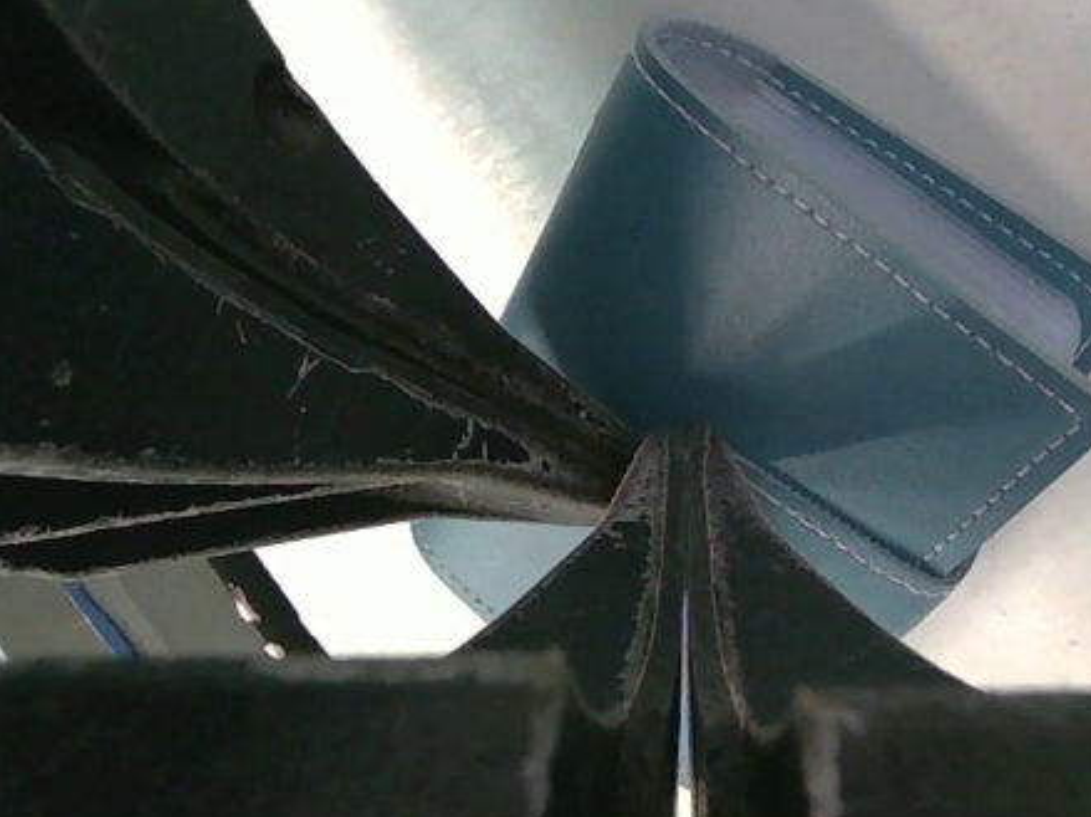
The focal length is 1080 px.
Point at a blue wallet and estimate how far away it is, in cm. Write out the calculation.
Position in the image: (786, 291)
Edge pixels: (572, 172), (1045, 482)
Span in the image = √((1045 - 572)² + (482 - 172)²) = 566 px
Actual span ≈ 7.3 cm
Depth = focal length × actual span / span in the image = 1080 × 7.3 / 566 = 13.9 cm
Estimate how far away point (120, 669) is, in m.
0.034
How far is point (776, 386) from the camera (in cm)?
14.2
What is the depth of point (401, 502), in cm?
14.4
